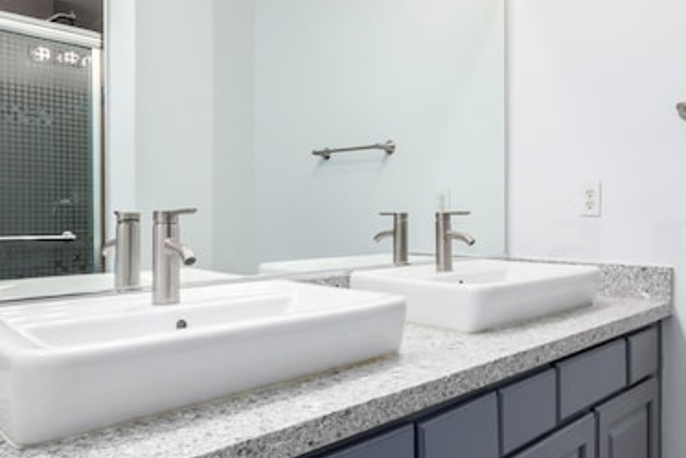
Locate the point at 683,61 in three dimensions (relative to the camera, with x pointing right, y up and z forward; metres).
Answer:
(0.91, 0.45, 1.53)

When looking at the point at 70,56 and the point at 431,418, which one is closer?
the point at 431,418

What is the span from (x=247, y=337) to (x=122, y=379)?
0.16 meters

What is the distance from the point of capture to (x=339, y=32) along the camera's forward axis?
1.65m

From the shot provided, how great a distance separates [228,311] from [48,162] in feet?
1.28

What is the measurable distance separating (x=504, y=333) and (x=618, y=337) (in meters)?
0.38

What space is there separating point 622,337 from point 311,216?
0.82 metres

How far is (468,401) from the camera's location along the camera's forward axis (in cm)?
100

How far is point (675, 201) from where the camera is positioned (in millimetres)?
1568

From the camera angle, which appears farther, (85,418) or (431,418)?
(431,418)

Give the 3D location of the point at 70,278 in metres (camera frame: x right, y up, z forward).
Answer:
(-0.46, -0.08, 1.11)

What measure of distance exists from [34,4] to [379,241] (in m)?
1.02

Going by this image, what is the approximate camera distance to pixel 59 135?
42.8 inches

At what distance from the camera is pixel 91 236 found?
1139 millimetres

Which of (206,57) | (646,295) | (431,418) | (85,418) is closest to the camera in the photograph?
(85,418)

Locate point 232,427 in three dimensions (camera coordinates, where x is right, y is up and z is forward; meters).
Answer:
(-0.12, -0.22, 0.73)

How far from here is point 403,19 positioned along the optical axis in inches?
70.4

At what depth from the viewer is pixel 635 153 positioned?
1.64m

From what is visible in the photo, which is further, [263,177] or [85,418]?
[263,177]

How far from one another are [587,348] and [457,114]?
2.87 feet

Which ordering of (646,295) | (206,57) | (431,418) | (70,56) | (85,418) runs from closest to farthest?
1. (85,418)
2. (431,418)
3. (70,56)
4. (206,57)
5. (646,295)

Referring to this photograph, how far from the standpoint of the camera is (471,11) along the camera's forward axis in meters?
1.90

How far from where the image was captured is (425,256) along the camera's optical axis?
6.11ft
